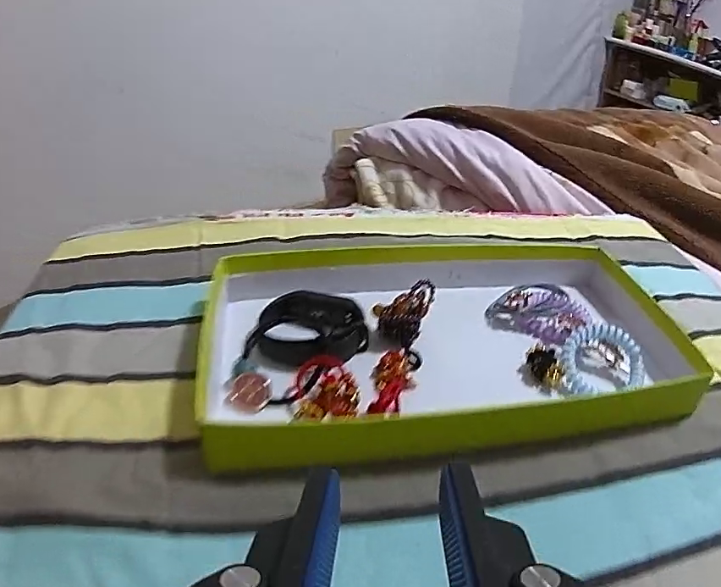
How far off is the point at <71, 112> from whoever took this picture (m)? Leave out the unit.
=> 0.999
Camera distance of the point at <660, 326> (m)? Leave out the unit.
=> 0.299
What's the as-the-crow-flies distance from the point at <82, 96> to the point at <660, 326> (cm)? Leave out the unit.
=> 118.0
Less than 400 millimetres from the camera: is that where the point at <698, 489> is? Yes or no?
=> Yes.
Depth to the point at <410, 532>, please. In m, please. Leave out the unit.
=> 0.203
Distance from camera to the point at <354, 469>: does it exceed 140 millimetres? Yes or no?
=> Yes.
